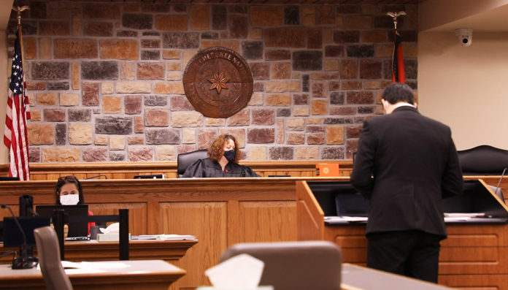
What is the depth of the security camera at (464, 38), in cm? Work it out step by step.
Opposite edges: (464, 28), (464, 46)
Actual span ≈ 22.6 cm
Span in pixels = 46 - 28 = 18 px
Focal length ≈ 800 px
Depth = focal length * actual span / span in pixels = 800 * 22.6 / 18 = 1004.4 cm
